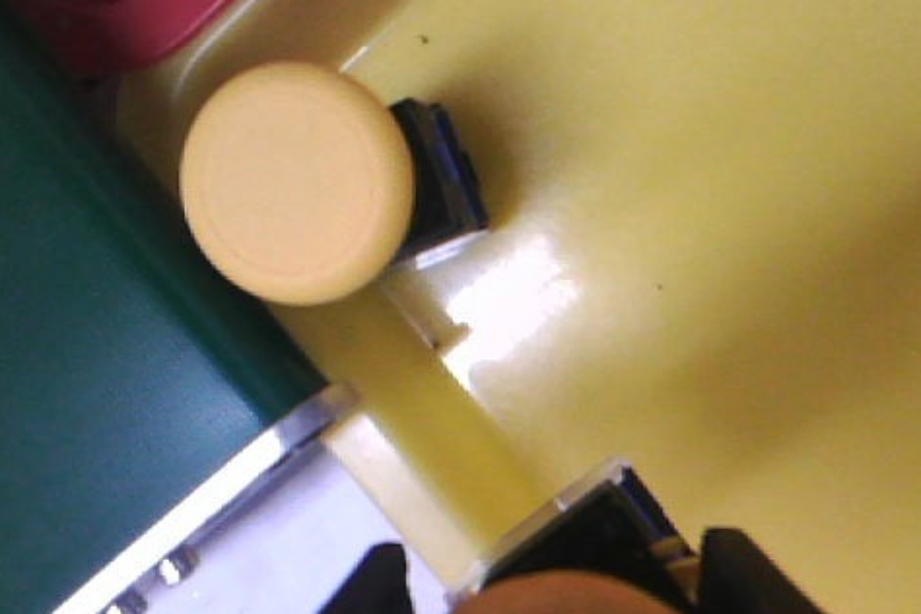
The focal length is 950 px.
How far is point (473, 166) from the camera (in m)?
0.230
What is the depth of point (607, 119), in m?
0.225
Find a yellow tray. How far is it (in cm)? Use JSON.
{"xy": [828, 173], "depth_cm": 22.1}
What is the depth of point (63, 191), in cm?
16.9
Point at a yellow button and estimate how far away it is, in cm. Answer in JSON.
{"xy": [296, 179], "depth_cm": 15.5}
